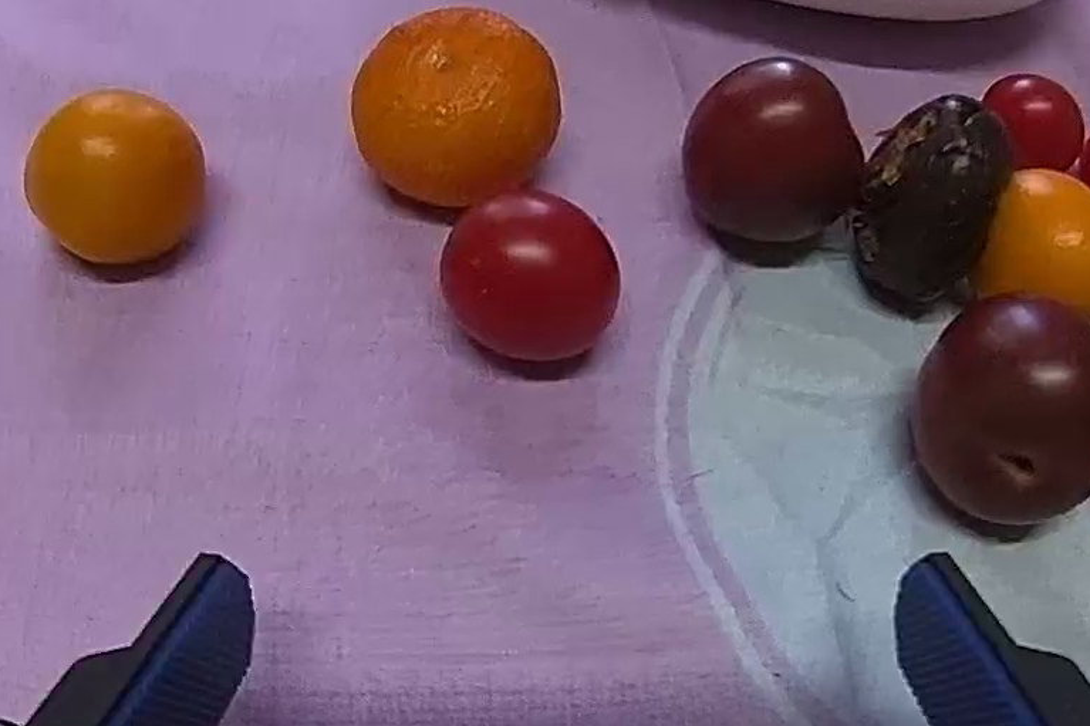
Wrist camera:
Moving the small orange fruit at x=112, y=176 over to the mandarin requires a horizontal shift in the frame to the right.
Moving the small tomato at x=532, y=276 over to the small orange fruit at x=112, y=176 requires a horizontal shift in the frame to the left.
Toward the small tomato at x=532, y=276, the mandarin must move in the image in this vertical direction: down.
